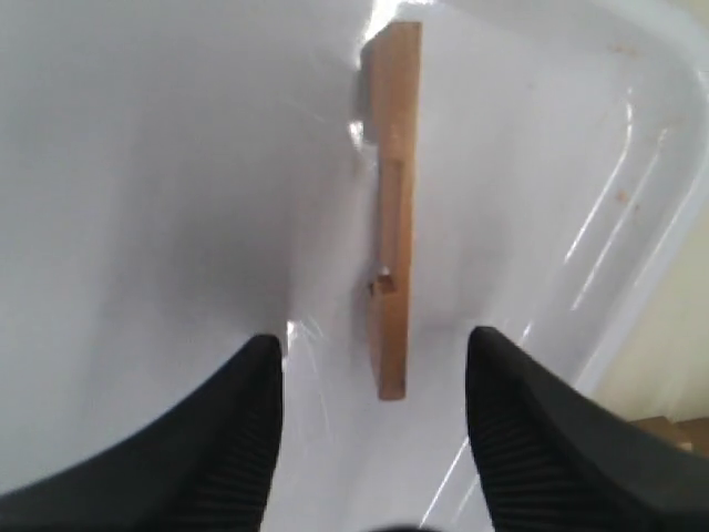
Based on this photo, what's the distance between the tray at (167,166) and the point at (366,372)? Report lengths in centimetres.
Approximately 7.0 cm.
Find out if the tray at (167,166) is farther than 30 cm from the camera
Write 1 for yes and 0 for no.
0
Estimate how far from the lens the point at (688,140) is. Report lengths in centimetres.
Approximately 12.8 cm.
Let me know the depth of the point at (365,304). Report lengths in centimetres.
Approximately 13.5 cm.
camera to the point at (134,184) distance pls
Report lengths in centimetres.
Approximately 12.1 cm.
